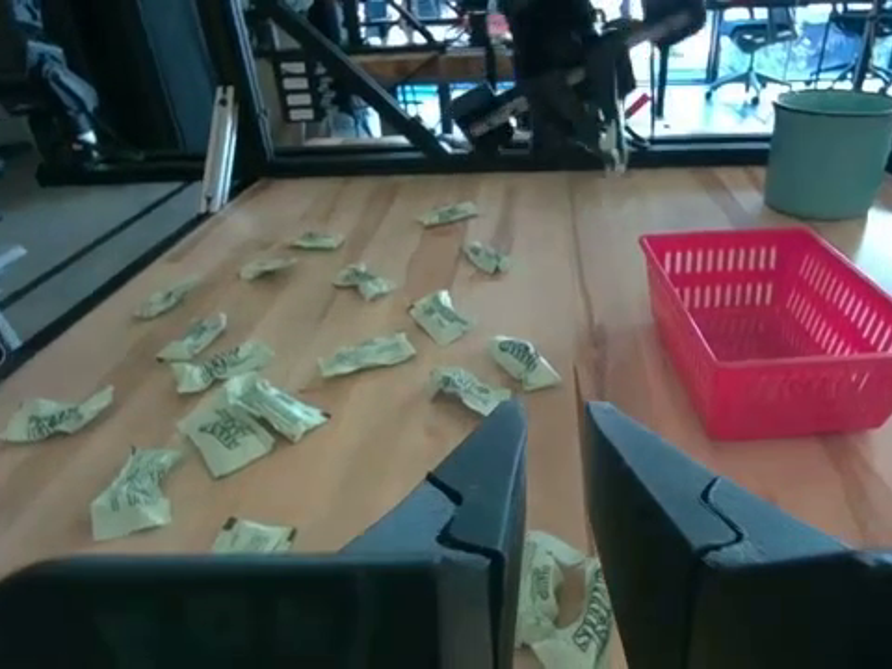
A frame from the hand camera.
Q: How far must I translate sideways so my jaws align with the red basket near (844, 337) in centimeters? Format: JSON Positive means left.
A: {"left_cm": -17.9}
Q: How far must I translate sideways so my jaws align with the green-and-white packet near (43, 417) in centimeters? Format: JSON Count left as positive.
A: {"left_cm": 27.2}
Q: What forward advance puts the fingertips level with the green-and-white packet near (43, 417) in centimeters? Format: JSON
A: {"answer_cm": 20.1}
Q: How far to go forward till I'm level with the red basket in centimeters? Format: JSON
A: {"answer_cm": 22.5}
